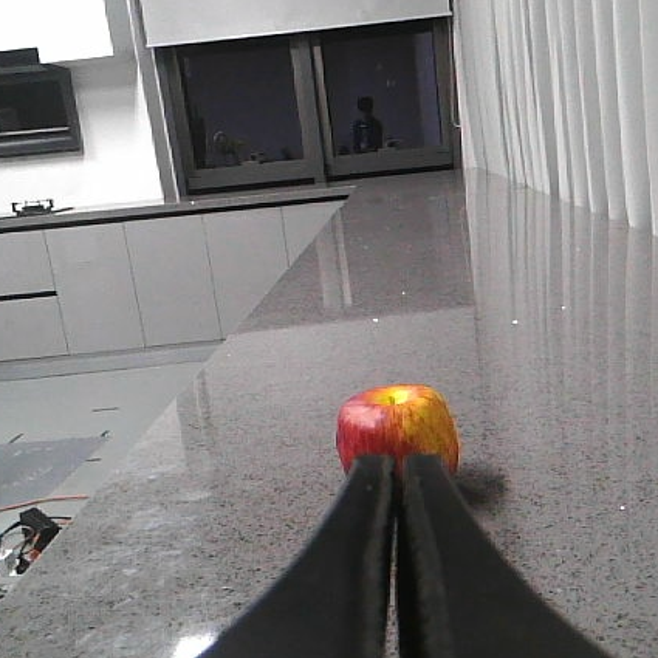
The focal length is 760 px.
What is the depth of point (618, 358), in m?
0.688
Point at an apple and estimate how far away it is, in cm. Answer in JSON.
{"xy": [390, 420], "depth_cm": 43.1}
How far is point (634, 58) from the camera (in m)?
1.396
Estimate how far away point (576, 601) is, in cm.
34.7
